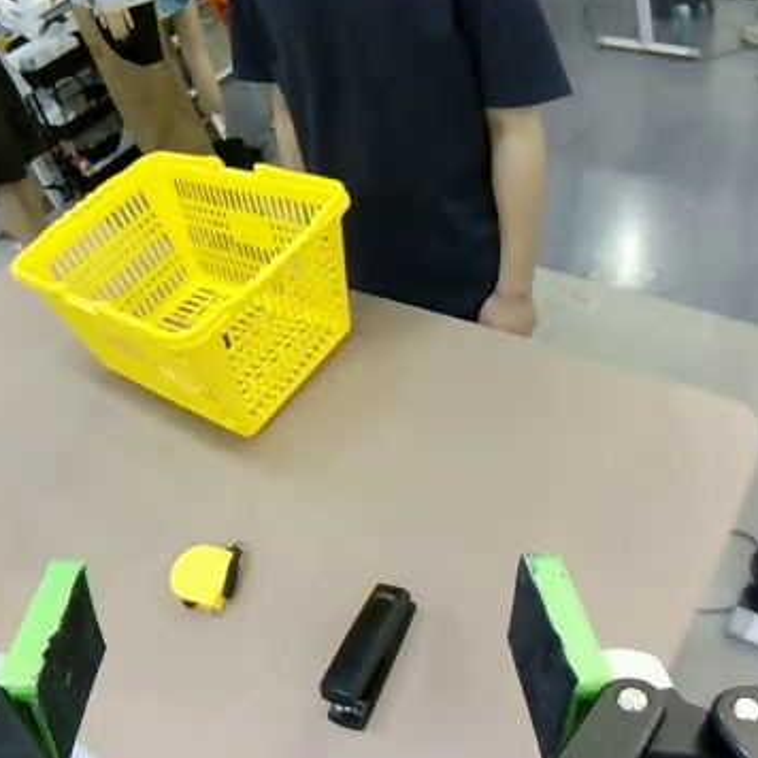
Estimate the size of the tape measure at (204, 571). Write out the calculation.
Actual span ≈ 6.2 cm
Opposite edges: (198, 608), (209, 545)
Span in the image = √((209 − 198)² + (608 − 545)²) = 64 px
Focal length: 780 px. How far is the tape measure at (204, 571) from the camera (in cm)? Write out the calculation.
Distance from the camera = focal length × actual span / span in the image = 780 × 6.2 / 64 = 75.6 cm
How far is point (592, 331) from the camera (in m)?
1.902
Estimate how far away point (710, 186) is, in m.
2.151
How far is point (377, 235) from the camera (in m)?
0.955
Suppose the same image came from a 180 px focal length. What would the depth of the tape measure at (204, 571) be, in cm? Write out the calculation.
Distance from the camera = focal length × actual span / span in the image = 180 × 6.2 / 64 = 17.4 cm
